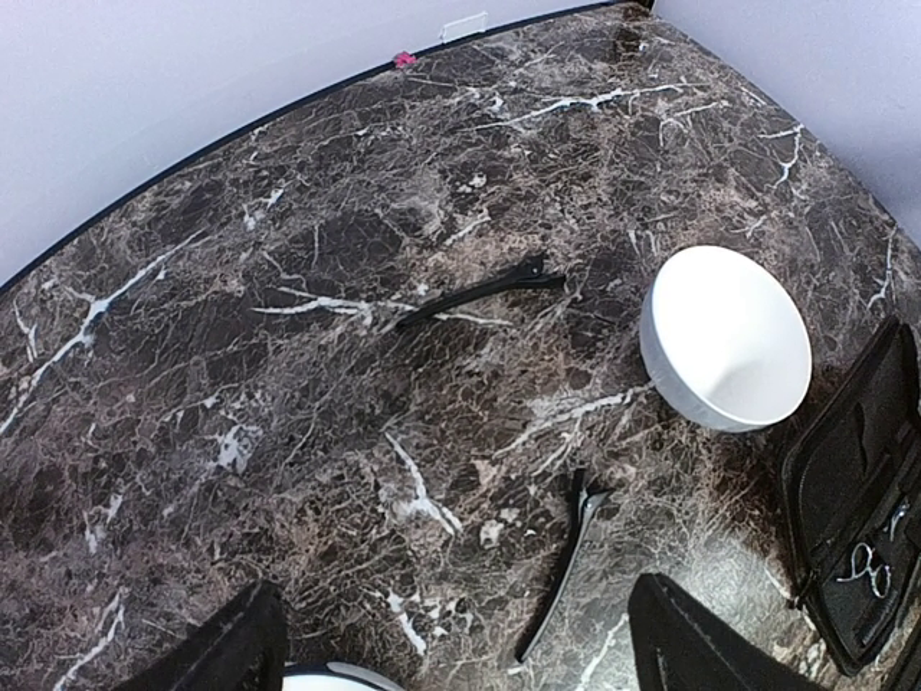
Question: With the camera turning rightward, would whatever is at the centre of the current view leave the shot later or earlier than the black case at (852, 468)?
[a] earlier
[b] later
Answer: a

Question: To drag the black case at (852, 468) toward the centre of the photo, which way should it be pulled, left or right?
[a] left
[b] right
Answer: a

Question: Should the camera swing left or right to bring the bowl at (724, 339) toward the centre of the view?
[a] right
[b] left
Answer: a

